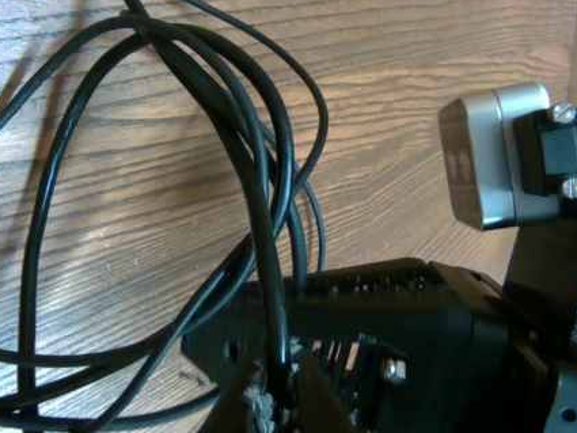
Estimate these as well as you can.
From the viewpoint of this shot, is the spot at (418, 428) under 30 centimeters away?
Options: Yes | No
Yes
please estimate depth for the spot at (240, 149)
Options: 11.4 centimeters | 6.3 centimeters | 38.0 centimeters | 20.8 centimeters
11.4 centimeters
Is the spot at (129, 158) at less than 9 centimeters from the camera?
Options: No | Yes
No
Tell me how far into the scene the spot at (207, 6) sits, measured from the camera.
Options: 20.1 centimeters | 31.2 centimeters
20.1 centimeters
